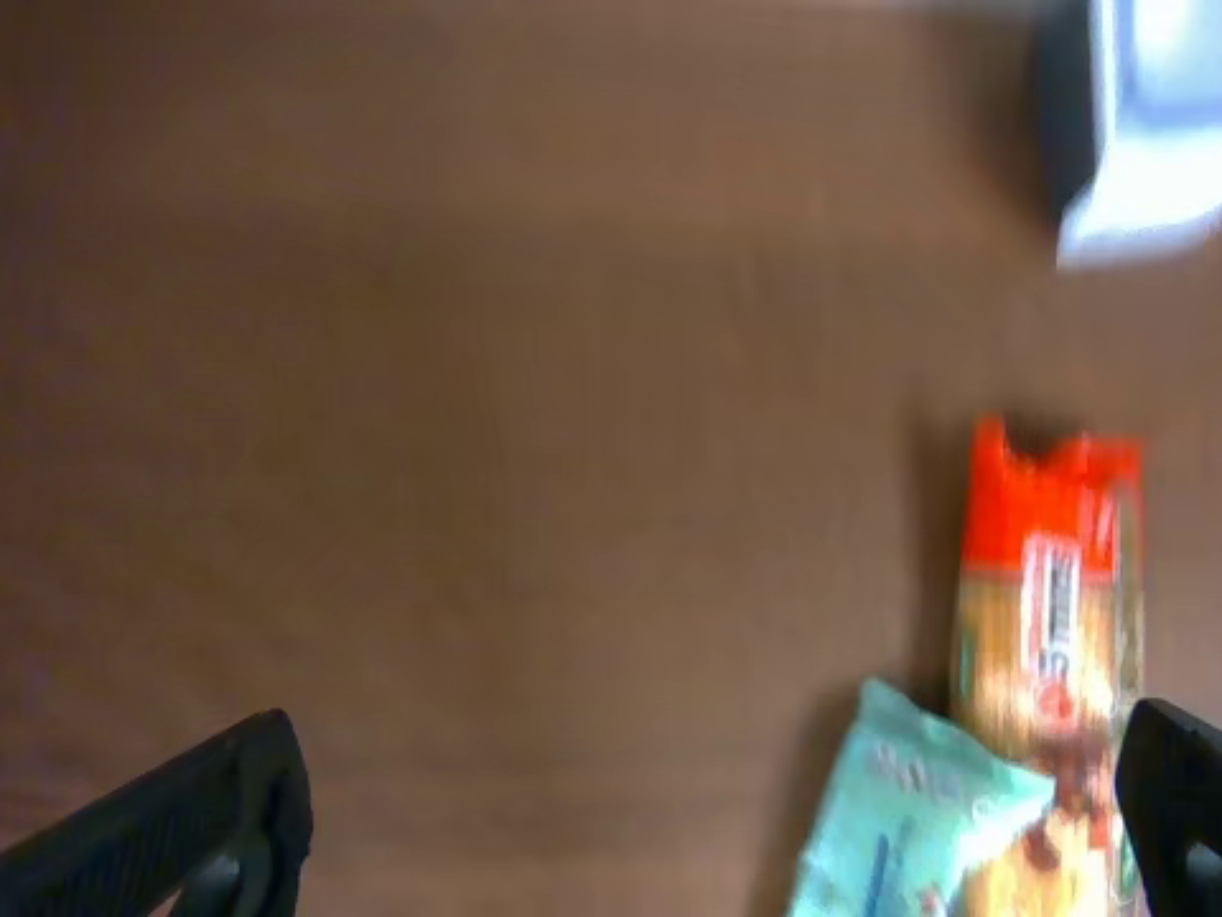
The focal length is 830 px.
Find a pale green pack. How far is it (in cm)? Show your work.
Location: (927, 811)
Endpoints: (826, 795), (994, 855)
Size in the image = √((994 - 826)² + (855 - 795)²) = 178 px
Actual size ≈ 6.9 cm
Distance = focal length · actual size / size in the image = 830 · 6.9 / 178 = 32.2 cm
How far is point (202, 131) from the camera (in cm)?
35.6
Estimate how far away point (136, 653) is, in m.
0.322
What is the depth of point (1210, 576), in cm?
40.6
